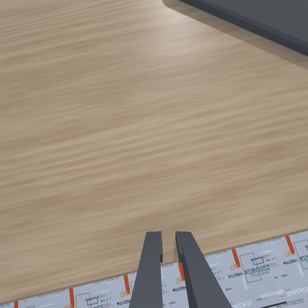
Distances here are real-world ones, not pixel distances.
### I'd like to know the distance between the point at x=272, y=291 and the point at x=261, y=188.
30.4 in

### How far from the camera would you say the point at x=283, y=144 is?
4.5 in

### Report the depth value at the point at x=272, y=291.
23.9 in

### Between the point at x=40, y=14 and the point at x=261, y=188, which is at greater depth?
the point at x=40, y=14

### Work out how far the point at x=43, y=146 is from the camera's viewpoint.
4.7 in

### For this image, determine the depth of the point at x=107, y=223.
4.2 in

